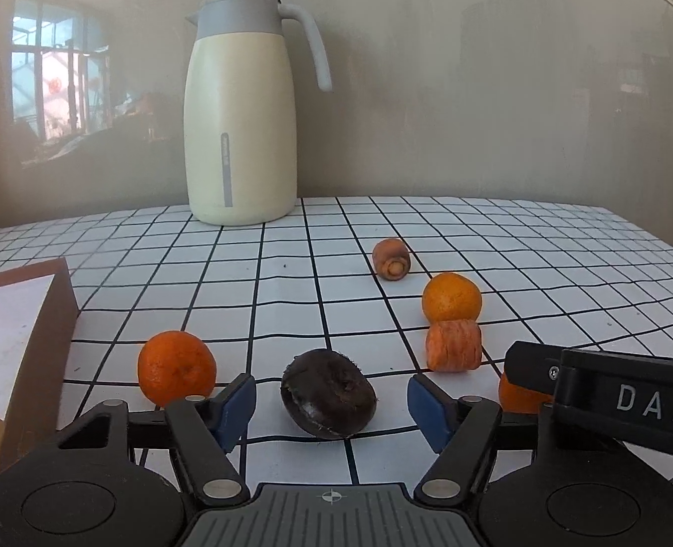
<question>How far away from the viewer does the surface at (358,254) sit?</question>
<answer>342 millimetres</answer>
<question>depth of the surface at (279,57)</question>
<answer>355 millimetres</answer>
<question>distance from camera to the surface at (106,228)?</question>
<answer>407 millimetres</answer>
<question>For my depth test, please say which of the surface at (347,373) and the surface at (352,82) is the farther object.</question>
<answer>the surface at (352,82)</answer>
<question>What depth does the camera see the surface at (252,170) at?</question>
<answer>378 millimetres</answer>
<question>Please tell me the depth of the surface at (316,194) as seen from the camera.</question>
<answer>537 millimetres</answer>
